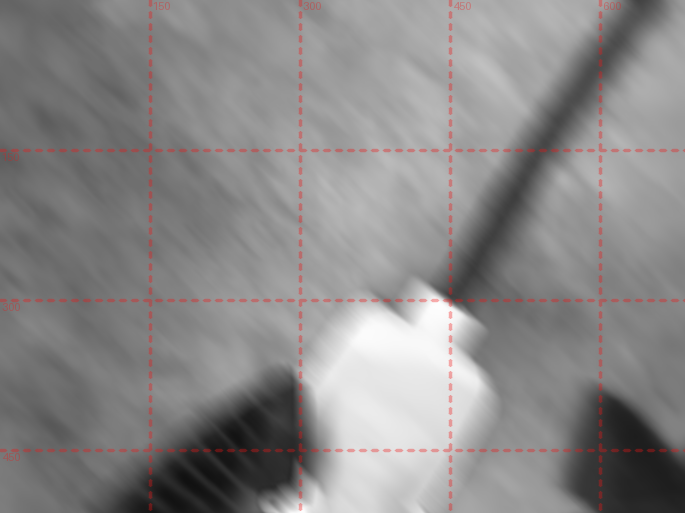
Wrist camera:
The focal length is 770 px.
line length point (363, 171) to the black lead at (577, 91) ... 4.1 cm.
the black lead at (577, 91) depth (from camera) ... 13.7 cm.
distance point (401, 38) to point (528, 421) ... 7.4 cm.
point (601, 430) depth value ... 11.5 cm.
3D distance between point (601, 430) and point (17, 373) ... 11.0 cm.
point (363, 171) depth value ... 14.2 cm.
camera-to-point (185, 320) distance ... 14.9 cm.
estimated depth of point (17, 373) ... 15.4 cm.
